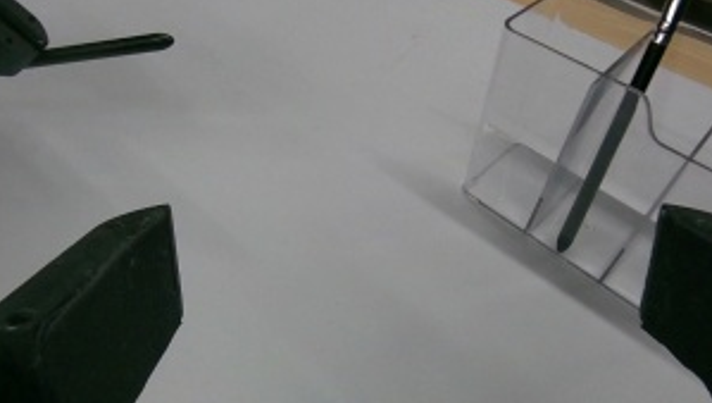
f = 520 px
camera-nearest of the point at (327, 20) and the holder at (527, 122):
The holder at (527, 122).
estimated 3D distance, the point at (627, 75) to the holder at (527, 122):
4.9 centimeters.
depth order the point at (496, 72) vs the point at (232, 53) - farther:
The point at (232, 53).
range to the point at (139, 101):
32.3 centimeters.
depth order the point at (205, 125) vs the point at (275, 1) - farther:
The point at (275, 1).
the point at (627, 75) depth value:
22.2 centimeters.
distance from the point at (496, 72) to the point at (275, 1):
24.7 centimeters.
